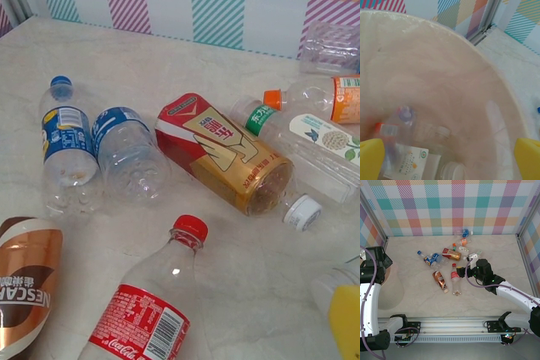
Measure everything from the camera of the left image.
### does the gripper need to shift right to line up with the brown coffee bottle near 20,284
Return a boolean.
false

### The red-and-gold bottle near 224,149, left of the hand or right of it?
right

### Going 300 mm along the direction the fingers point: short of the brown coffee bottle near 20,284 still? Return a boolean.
false

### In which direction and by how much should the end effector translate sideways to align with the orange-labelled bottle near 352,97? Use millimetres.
201 mm right

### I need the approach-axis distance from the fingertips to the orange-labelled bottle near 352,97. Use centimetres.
28.0 cm

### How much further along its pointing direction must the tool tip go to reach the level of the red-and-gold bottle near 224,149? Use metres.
0.222 m

